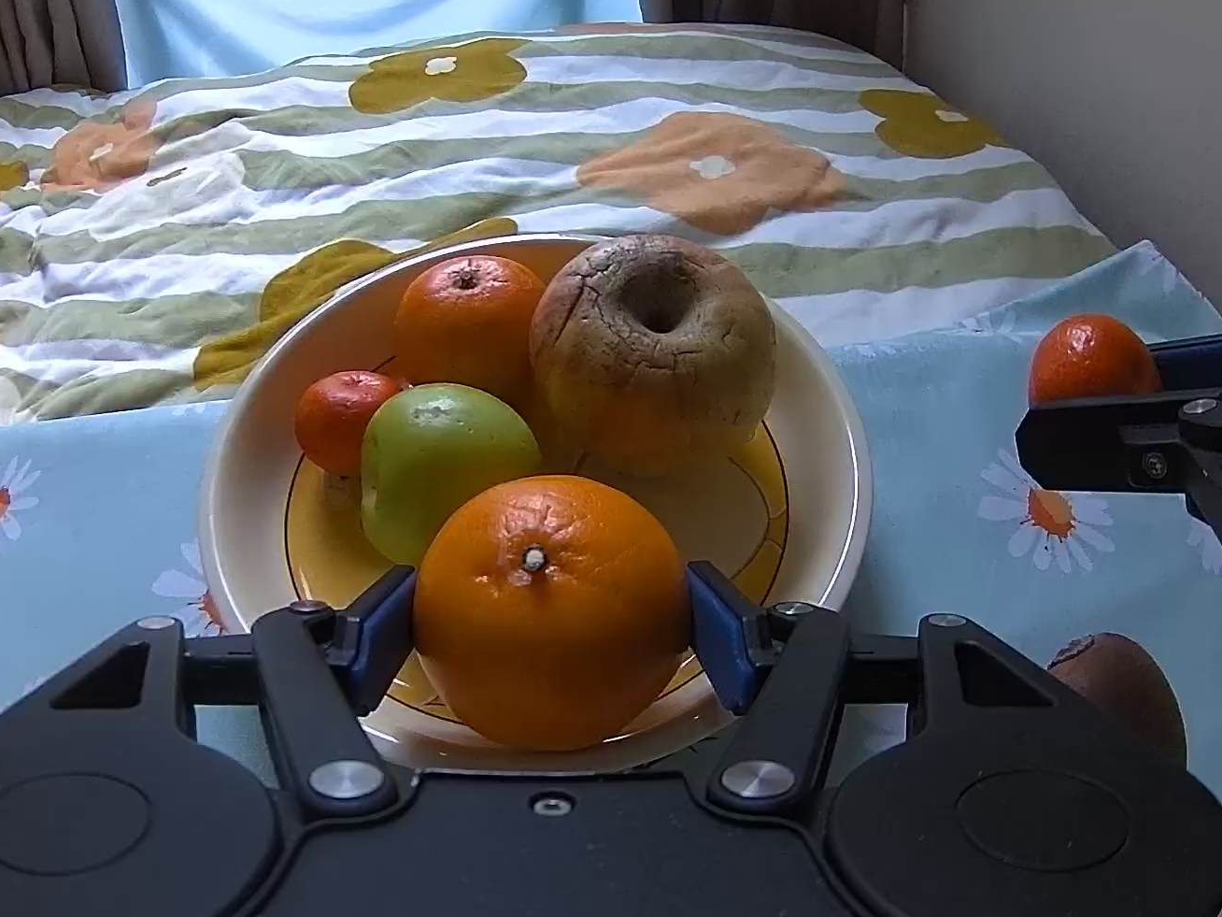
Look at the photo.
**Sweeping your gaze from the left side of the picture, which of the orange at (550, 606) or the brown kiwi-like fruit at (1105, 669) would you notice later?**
the brown kiwi-like fruit

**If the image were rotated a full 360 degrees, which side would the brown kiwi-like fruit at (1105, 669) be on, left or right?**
right

